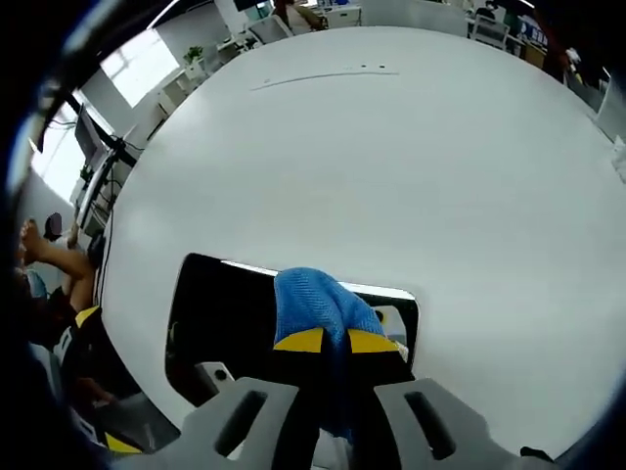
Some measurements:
what is distance of point [234, 255] to the camera
(Unit: centimetres) 17.4 cm.
So how far away from us is point [452, 315] in this picture (centimetres)? 11.7 cm.
How far are point [234, 255] and point [245, 178] from each other (centimetres)? 9.0 cm.
Is point [245, 178] more distant from the camera than 40 cm? (Y/N) N.
How far away from the viewer does point [399, 276] sit (centimetres)? 13.7 cm.
Say the depth of point [278, 125]. (Unit: centimetres) 24.0 cm.
Could you estimate how far point [307, 189] is from the camera (centimetres)? 18.5 cm.
From the camera, how far is point [351, 61] (centimetres)? 29.9 cm.
